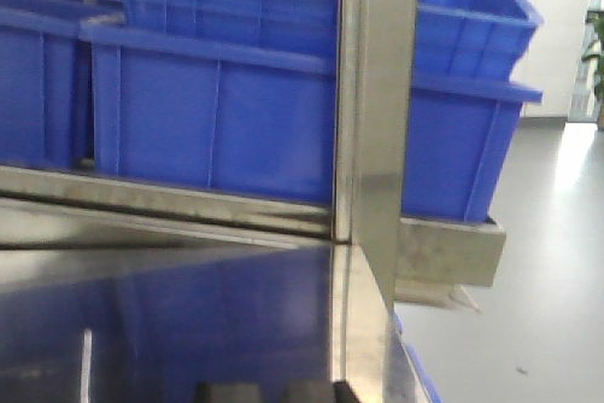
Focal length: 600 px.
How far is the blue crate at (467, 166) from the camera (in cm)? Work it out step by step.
Real size ≈ 14.5 cm
Endpoints: (461, 220), (477, 79)
Size in pixels = sqrt((477 - 461)^2 + (220 - 79)^2) = 142 px
Distance = focal length * real size / size in pixels = 600 * 14.5 / 142 = 61.3 cm
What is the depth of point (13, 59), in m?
0.62
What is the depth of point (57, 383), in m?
0.36
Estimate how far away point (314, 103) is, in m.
0.59
